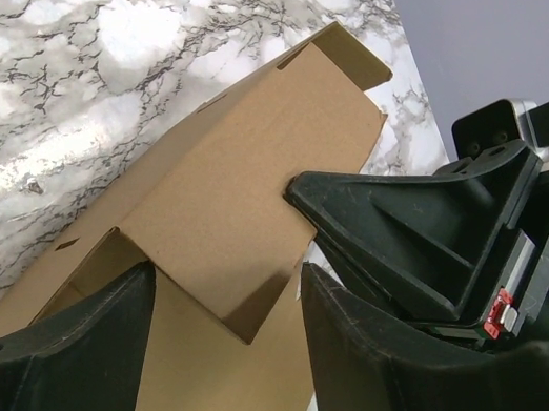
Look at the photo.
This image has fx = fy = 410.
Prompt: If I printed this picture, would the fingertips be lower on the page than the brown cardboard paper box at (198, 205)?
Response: Yes.

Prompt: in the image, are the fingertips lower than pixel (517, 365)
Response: No.

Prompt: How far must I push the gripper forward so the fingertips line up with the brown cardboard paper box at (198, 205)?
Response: The brown cardboard paper box at (198, 205): 0.6in.

